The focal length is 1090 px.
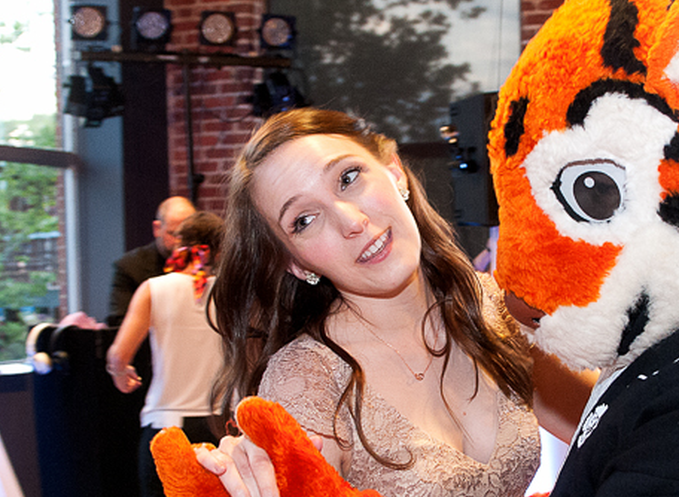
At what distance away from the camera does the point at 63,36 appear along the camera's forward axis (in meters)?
6.45

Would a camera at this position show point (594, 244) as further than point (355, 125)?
No

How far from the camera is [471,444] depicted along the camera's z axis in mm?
1351

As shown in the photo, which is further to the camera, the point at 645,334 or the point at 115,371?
the point at 115,371

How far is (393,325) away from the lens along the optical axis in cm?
144

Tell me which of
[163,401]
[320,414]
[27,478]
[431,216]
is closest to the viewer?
[320,414]

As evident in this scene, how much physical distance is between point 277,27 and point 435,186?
1.27 metres

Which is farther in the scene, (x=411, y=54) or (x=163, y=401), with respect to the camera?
(x=411, y=54)

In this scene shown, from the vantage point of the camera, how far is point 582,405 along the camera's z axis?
1320 mm

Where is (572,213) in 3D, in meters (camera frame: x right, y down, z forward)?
(0.17, -0.03, 0.81)

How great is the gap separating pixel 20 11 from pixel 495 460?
5.45 m

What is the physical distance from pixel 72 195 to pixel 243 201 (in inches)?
205

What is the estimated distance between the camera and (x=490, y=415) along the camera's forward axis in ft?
4.49

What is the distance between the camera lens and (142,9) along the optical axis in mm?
6126

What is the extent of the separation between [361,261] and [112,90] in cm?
498

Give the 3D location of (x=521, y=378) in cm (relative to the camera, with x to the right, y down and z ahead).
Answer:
(23, 17, 138)

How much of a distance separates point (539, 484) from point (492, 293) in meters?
2.39

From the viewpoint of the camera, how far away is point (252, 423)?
2.76 ft

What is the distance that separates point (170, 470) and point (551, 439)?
2523 millimetres

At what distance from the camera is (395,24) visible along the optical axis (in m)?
6.40

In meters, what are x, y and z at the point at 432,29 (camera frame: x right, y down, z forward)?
(0.52, -1.23, 6.31)

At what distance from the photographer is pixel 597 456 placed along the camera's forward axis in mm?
785

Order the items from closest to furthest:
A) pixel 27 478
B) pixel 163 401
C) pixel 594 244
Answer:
1. pixel 594 244
2. pixel 163 401
3. pixel 27 478
